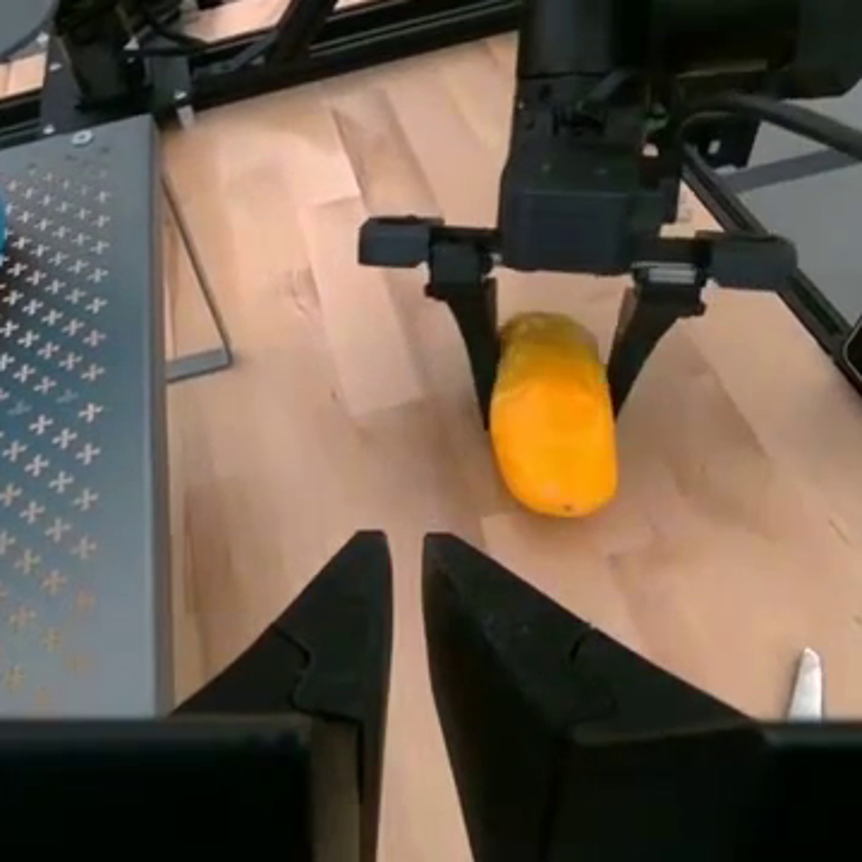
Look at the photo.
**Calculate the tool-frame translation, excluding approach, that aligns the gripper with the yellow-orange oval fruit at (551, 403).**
3.2 inches right / 1.8 inches down.

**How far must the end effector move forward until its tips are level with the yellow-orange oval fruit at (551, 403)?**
About 8.9 inches.

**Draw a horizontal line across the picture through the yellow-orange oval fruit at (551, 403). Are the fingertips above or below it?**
Below.

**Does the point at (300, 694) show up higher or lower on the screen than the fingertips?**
Lower.

